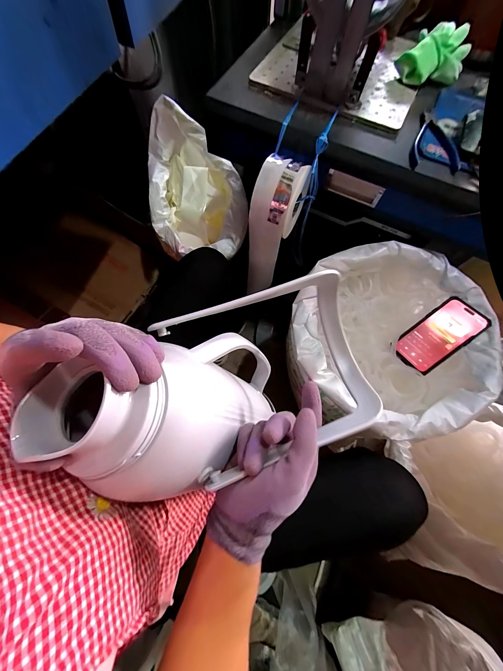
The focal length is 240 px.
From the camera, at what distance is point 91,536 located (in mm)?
189

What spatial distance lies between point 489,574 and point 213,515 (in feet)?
1.872

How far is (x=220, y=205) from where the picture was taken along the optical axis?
684mm

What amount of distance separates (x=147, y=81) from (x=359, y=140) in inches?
25.36

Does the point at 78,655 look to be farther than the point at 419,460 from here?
No

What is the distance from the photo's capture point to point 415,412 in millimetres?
426

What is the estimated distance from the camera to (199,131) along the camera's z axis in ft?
2.270

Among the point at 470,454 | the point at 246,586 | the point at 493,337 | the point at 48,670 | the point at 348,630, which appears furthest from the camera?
the point at 470,454

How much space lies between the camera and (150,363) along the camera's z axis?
18.5cm

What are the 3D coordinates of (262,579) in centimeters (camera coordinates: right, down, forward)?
(3.1, 66.9, 66.5)

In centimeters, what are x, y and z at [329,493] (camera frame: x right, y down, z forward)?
(11.6, 23.2, 35.7)

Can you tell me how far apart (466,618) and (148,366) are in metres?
1.181

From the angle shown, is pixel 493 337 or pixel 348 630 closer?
pixel 493 337

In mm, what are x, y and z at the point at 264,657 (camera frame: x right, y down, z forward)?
(29, 739, 557)

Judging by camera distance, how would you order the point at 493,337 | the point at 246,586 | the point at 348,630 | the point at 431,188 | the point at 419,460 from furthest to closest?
the point at 419,460 > the point at 348,630 > the point at 493,337 > the point at 431,188 > the point at 246,586

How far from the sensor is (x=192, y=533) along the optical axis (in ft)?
1.156

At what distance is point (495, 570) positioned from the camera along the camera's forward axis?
425mm

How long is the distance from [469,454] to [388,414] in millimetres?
428

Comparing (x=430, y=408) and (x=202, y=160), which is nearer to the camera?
(x=430, y=408)

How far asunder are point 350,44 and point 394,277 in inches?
15.37

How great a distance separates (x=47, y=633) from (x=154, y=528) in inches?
5.57

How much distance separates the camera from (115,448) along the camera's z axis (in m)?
0.175

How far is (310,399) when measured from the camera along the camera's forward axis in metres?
0.264
